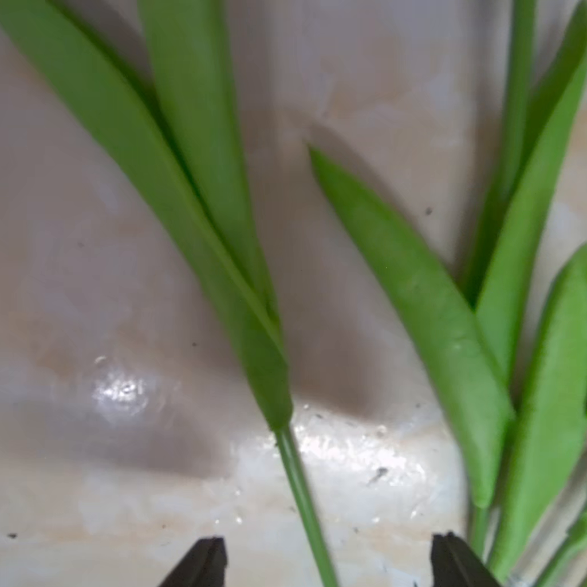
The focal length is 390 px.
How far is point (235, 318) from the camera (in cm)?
8.8
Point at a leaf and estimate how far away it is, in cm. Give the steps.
Position in the image: (425, 296)
Endpoints: (403, 326), (463, 297)
Apparent span = sqrt((463 - 403)**2 + (326 - 297)**2) = 67 px
Real span ~ 1.7 cm
Depth = focal length * real span / apparent span = 390 * 1.7 / 67 = 9.9 cm
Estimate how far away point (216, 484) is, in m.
0.116
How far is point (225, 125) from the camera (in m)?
0.072
